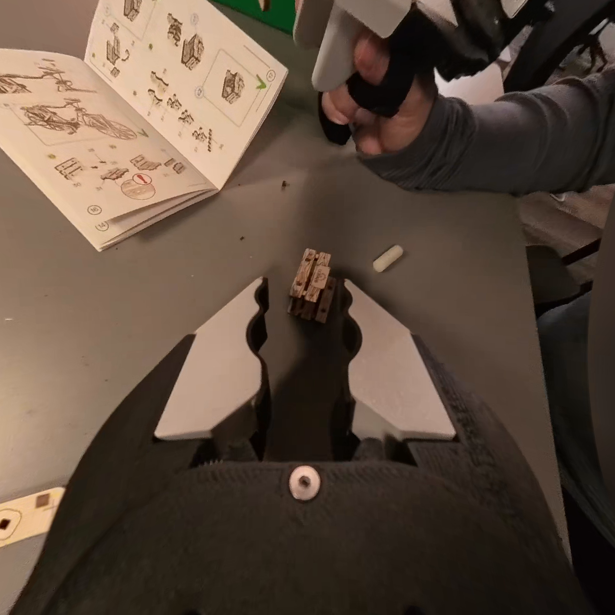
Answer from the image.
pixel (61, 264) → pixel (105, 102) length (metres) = 0.134
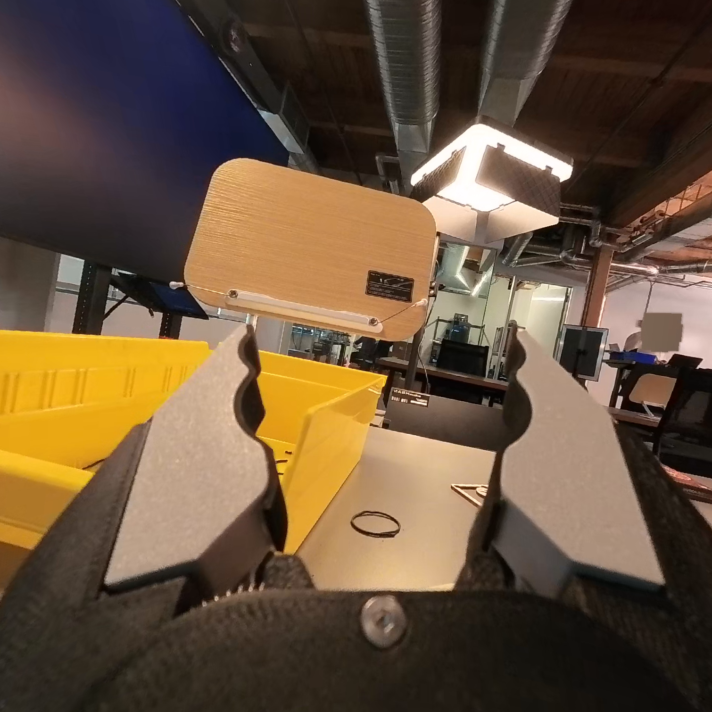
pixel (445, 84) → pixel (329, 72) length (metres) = 1.151
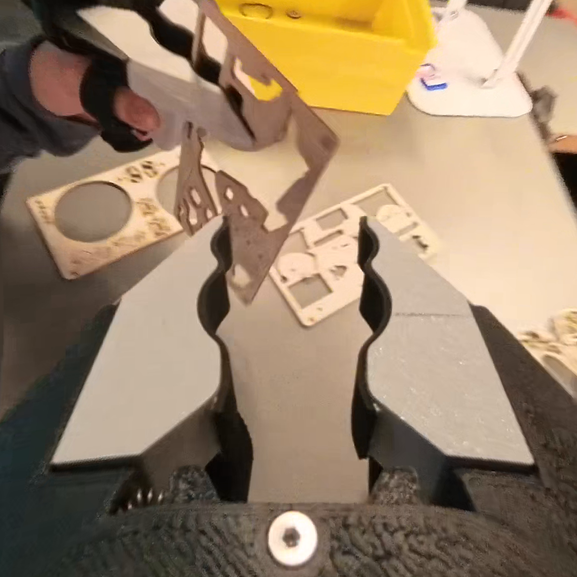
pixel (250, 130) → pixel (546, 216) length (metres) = 0.395
